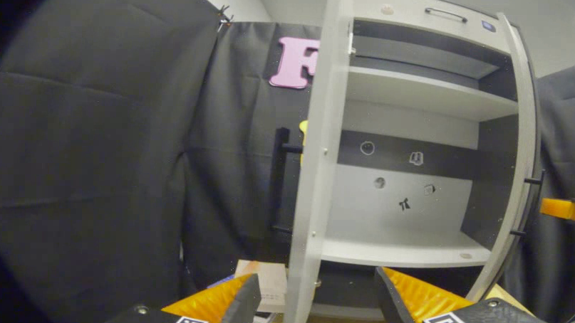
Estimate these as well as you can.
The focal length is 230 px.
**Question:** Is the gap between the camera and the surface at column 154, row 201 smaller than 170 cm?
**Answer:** Yes.

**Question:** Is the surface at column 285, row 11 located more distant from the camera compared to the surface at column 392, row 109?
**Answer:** Yes.

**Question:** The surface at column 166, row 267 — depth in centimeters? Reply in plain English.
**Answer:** It's about 77 cm away.

